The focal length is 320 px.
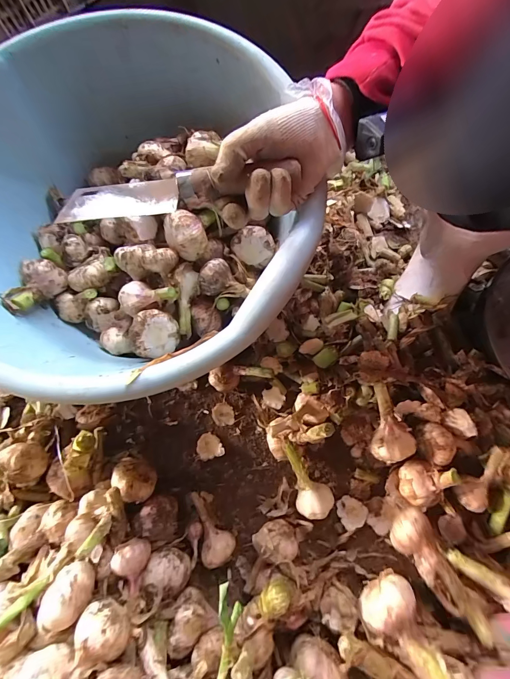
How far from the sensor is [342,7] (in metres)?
0.513

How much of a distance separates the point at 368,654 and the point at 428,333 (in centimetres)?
37.7

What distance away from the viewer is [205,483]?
0.484 metres

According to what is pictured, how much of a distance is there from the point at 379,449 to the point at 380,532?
4.71 inches

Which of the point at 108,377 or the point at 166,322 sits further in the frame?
the point at 166,322

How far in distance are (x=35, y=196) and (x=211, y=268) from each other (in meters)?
0.326

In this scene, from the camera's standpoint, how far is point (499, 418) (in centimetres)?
45.5

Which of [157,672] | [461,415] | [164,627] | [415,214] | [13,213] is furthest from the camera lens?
[415,214]

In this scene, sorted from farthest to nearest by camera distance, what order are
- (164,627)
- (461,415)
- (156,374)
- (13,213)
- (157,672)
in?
(13,213) > (461,415) > (164,627) > (157,672) > (156,374)

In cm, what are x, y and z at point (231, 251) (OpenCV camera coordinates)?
(-3.1, -12.1, 43.1)

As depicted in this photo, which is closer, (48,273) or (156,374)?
(156,374)

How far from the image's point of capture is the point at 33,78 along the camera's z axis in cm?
40.9

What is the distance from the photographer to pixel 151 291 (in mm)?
415

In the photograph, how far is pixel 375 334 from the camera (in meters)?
0.467

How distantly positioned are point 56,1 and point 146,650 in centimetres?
140.2

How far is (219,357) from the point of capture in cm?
29.7

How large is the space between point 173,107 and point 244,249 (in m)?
0.262

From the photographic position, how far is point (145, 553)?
1.255 feet

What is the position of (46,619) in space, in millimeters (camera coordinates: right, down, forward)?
(-206, 276, 339)

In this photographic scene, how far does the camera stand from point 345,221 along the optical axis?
1.637ft

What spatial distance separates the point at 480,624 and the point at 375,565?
4.76 inches

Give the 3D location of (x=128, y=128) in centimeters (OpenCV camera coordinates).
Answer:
(-19.8, -33.2, 49.4)

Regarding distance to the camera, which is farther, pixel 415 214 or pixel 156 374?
pixel 415 214
